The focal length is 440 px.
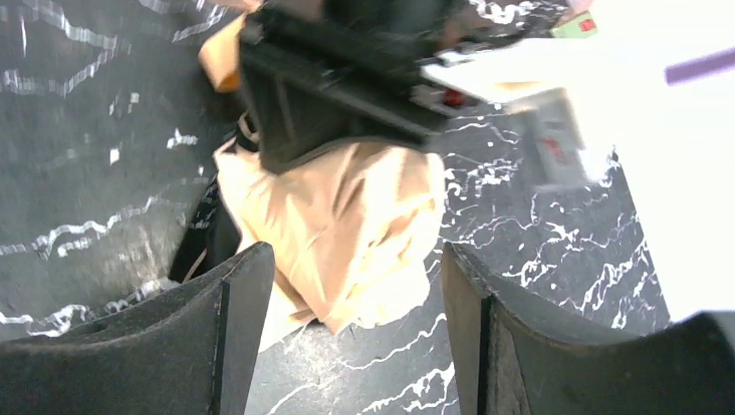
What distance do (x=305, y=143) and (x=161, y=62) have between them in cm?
10.2

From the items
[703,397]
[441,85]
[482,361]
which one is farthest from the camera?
[441,85]

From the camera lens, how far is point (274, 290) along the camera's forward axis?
242 mm

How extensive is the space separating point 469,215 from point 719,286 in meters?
0.421

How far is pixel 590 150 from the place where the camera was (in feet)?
0.500

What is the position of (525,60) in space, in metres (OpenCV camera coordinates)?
(0.059, -0.055, 0.158)

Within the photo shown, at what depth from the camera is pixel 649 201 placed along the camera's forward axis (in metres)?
0.597

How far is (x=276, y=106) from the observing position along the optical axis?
8.32 inches

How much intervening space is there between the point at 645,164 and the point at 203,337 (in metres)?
0.662

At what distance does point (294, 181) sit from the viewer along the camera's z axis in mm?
238

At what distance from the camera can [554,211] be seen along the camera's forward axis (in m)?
0.459

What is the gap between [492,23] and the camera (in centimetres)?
46.6

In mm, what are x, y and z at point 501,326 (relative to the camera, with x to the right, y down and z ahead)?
(25, 22, 80)

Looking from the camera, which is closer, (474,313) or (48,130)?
(474,313)

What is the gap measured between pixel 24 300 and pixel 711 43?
0.696 m

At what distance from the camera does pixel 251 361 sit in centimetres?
12.4

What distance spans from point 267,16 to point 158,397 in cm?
15.3

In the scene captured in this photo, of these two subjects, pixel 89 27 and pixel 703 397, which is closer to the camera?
pixel 703 397

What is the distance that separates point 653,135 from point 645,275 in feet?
0.622

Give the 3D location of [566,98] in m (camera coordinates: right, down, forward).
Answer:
(0.069, -0.038, 0.148)

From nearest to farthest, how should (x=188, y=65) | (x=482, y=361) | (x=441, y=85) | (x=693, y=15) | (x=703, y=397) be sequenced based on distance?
(x=703, y=397), (x=482, y=361), (x=441, y=85), (x=188, y=65), (x=693, y=15)

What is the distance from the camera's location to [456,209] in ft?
1.203
